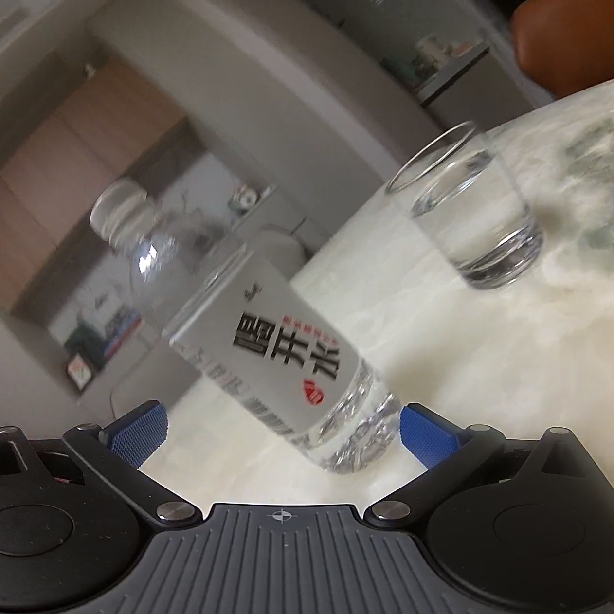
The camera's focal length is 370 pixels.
**Find the depth of the bottle at column 213, row 297. Tell me briefly.**
Maybe 14.1 centimetres.

**Let me know whether the bottle at column 213, row 297 exceeds 3 centimetres in width.**
Yes

